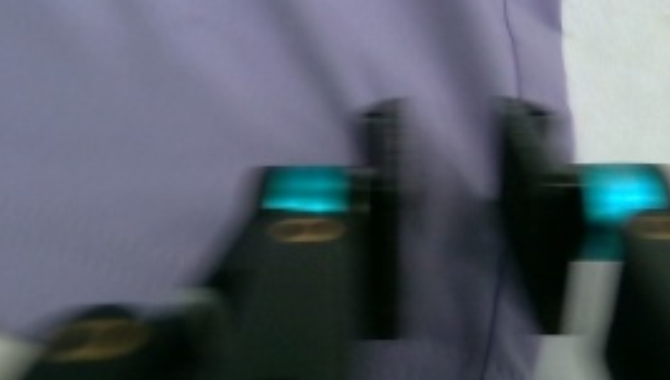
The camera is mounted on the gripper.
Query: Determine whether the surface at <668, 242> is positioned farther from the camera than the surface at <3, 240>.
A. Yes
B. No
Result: B
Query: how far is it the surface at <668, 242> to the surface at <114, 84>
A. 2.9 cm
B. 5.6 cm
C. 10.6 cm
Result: C
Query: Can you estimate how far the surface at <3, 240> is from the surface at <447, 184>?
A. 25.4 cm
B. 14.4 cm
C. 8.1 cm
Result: C
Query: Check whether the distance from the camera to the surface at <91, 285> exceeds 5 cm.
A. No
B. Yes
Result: B
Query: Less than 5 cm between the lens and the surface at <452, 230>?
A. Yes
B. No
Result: B
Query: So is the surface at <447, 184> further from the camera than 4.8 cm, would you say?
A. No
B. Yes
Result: B
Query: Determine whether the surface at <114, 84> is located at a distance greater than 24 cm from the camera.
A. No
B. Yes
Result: A
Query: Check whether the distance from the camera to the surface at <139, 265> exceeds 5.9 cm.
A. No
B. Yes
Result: B
